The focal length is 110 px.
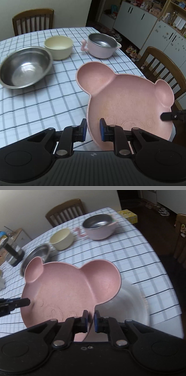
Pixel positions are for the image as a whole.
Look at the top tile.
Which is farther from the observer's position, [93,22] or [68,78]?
[93,22]

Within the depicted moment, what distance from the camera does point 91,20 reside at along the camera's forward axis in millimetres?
2714

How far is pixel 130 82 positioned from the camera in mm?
198

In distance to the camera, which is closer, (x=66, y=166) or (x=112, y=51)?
(x=66, y=166)

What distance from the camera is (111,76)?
0.191 meters

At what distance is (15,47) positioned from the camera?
0.377 meters

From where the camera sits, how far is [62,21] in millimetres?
1045

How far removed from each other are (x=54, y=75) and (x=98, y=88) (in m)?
0.214

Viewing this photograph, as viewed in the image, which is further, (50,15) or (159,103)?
(50,15)

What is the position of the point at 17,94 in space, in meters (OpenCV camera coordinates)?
(-0.229, 0.003, 0.264)

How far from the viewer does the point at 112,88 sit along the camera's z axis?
19.0 centimetres

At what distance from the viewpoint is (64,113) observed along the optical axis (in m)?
0.272

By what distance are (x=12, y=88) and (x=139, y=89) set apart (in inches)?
11.77

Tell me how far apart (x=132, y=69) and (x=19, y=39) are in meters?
0.603

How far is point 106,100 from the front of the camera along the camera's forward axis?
180 mm

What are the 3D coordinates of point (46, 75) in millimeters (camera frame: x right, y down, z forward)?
(-153, -59, 330)
